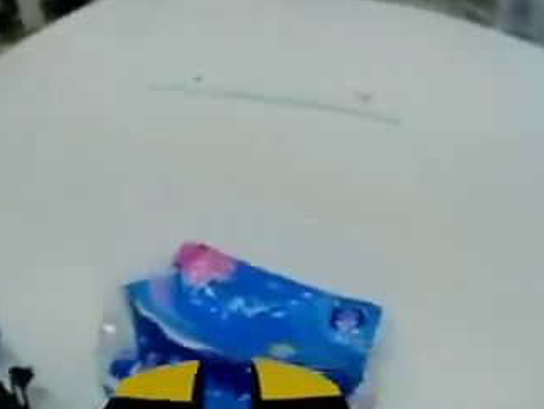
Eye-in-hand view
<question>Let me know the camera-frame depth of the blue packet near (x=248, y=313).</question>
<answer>~19.0 centimeters</answer>
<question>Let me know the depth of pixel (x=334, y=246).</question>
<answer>~23.8 centimeters</answer>
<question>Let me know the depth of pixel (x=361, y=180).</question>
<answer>~28.6 centimeters</answer>
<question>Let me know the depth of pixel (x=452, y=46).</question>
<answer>~56.7 centimeters</answer>
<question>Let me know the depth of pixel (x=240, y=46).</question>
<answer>~48.4 centimeters</answer>
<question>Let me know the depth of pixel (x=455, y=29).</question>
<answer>~66.8 centimeters</answer>
